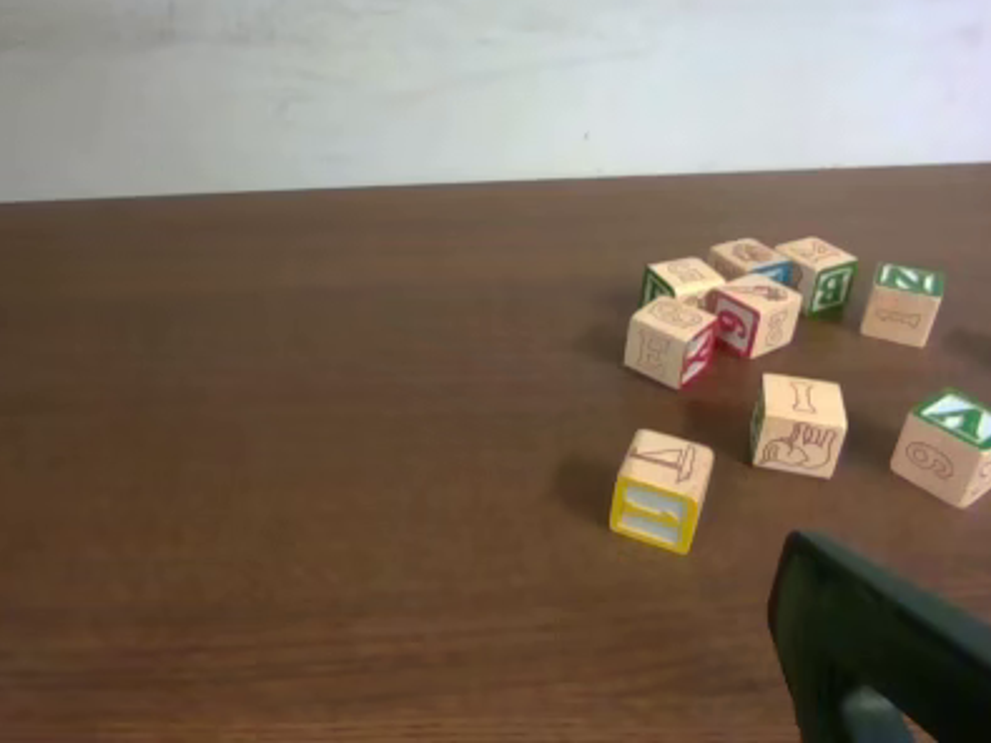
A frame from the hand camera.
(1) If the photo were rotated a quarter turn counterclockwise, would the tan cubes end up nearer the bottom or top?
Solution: top
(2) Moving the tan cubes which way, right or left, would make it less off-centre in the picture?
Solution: left
